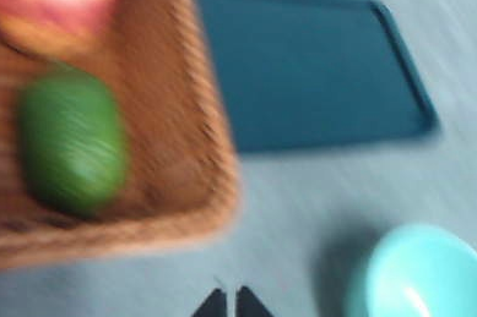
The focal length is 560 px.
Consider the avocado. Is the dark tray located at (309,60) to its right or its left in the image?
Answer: right
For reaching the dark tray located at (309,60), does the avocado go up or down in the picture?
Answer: up
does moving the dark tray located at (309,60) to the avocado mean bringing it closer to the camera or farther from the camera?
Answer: closer
